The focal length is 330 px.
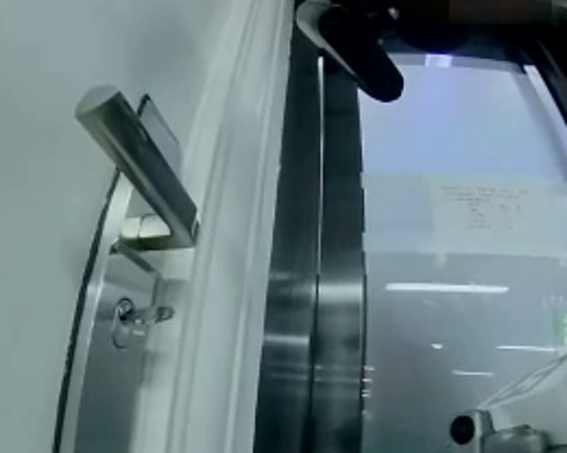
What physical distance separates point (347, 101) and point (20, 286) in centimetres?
107.1

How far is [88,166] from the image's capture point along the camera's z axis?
0.697 ft

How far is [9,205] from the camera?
0.15 meters

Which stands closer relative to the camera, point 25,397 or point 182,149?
point 25,397

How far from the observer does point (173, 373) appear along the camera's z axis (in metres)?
0.25

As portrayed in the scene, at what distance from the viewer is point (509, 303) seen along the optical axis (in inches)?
25.79

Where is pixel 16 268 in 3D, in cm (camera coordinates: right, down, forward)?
(-13.9, 1.3, 14.4)

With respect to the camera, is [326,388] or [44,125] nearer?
[44,125]

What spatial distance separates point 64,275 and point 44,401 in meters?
0.08

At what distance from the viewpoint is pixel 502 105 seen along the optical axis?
3.257ft

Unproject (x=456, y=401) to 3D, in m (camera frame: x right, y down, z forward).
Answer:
(0.365, 0.331, 0.566)

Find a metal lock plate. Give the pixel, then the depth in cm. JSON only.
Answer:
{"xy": [92, 401], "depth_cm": 16.7}

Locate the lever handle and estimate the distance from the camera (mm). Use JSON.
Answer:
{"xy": [142, 164], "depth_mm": 168}

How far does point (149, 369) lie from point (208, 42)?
16.71 inches

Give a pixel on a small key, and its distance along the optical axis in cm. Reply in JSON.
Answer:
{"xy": [138, 314], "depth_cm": 23.0}

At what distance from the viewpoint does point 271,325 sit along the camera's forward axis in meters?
0.60

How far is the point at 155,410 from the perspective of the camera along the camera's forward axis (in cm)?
22.5

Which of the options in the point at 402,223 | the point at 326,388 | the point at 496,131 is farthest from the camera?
the point at 496,131

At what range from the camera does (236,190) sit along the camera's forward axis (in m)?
0.41

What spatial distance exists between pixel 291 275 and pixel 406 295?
0.26 metres
